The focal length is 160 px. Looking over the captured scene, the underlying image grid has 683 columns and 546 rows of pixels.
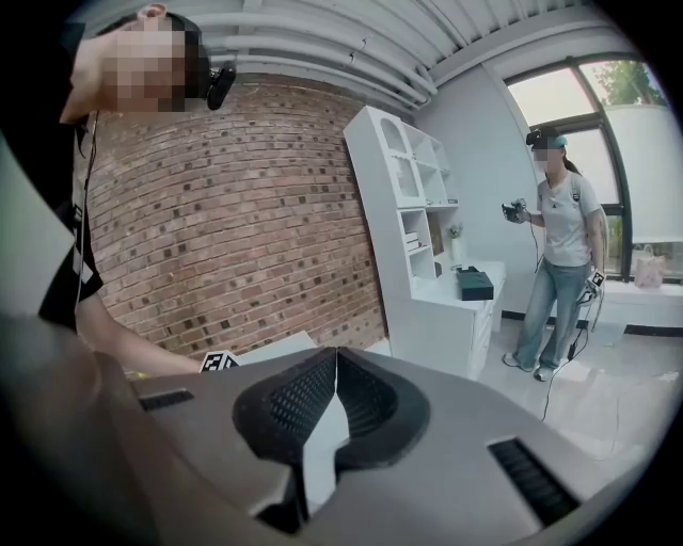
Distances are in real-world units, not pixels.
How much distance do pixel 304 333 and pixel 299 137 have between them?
1182 mm

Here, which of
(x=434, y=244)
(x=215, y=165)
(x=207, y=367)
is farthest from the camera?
(x=434, y=244)

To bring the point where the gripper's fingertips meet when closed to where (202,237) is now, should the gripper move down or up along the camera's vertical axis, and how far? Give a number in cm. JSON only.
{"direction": "up", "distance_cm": 20.7}

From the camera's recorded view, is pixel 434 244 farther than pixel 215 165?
Yes

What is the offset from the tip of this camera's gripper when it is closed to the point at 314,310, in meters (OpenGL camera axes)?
(-0.140, -0.188, -0.810)

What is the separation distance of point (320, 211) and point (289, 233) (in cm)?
23.2

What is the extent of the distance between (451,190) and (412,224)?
0.78 meters

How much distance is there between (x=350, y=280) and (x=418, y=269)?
0.48m

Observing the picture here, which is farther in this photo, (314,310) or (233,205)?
(314,310)

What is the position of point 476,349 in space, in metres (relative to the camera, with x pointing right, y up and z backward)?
(0.695, -0.405, -0.624)

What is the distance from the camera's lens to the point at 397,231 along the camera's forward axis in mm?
842

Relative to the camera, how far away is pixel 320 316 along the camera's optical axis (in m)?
0.94

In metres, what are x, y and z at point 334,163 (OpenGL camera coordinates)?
(-0.033, 0.707, -0.964)

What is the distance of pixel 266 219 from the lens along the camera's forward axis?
77.6cm

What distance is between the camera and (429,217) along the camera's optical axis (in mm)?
1479

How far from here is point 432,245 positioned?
1.51 m

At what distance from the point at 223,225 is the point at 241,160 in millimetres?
374

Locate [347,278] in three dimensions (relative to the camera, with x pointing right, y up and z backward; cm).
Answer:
(5.0, -5.9, -102.4)

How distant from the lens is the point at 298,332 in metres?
0.87

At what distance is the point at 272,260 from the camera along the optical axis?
0.80 meters

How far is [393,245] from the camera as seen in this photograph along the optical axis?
0.90 m

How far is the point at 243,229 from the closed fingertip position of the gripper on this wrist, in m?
0.81

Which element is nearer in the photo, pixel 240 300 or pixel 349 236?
pixel 240 300

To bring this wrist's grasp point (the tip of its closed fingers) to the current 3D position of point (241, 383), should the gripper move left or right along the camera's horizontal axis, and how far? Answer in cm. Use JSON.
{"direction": "left", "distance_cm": 3.2}

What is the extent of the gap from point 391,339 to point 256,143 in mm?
1582

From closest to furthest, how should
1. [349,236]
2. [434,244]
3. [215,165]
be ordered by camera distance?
[215,165], [349,236], [434,244]

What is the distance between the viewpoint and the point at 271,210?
0.79 meters
